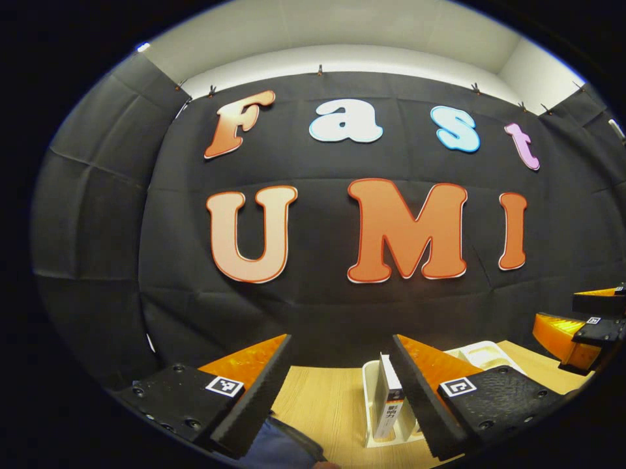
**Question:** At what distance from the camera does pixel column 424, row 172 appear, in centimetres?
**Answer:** 54.7

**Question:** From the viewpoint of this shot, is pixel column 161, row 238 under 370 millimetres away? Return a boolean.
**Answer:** False

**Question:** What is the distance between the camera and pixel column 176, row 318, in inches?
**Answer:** 24.6

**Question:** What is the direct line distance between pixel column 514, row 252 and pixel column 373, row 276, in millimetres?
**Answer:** 534

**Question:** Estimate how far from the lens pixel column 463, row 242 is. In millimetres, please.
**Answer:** 528

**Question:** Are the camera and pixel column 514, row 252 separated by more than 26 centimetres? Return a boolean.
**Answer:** True

